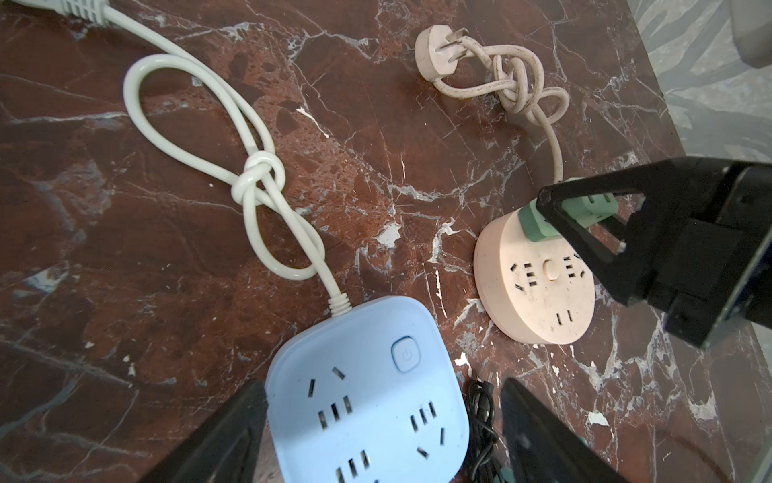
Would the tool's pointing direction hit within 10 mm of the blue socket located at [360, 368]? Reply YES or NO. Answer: NO
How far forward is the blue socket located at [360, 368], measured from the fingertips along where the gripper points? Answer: 35 mm
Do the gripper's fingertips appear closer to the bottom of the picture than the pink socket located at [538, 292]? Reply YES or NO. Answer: YES
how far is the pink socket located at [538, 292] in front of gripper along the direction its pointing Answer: 101 mm
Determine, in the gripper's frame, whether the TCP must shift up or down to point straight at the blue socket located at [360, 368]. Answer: down
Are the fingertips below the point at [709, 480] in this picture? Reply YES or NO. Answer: NO
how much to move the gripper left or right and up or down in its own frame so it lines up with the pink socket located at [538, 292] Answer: 117 mm right / 35 mm down
